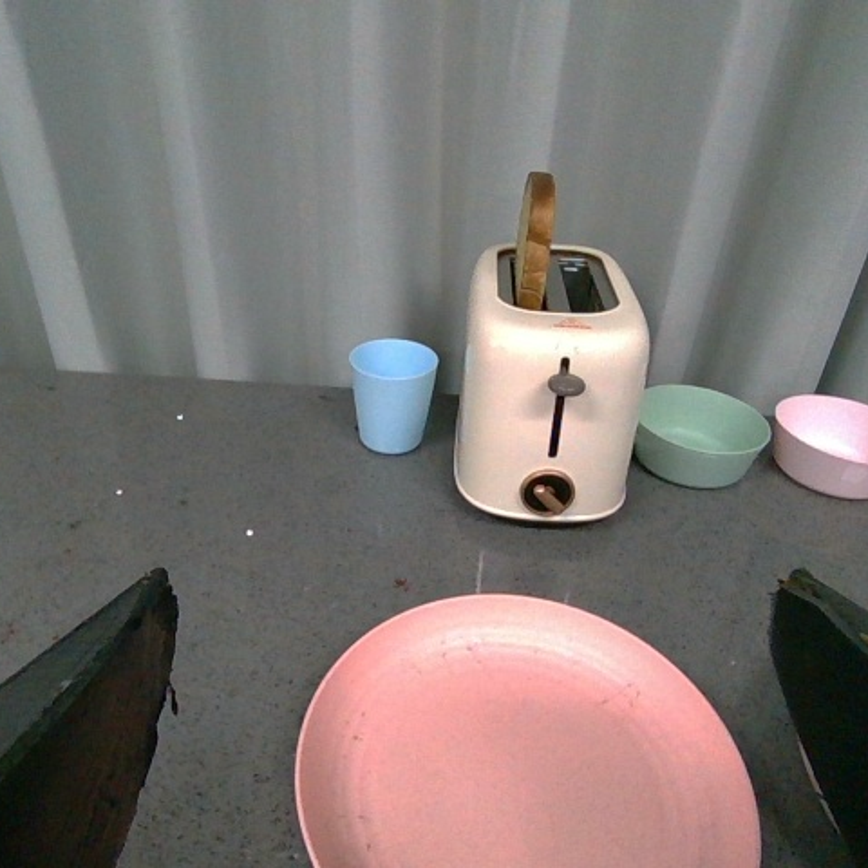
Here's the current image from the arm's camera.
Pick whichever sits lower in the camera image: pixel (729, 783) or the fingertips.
Pixel (729, 783).
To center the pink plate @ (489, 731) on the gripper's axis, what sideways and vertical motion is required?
0.038 m right / 0.271 m down.
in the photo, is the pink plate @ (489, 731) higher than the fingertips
No.
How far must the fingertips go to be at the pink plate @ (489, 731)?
0.334 m.
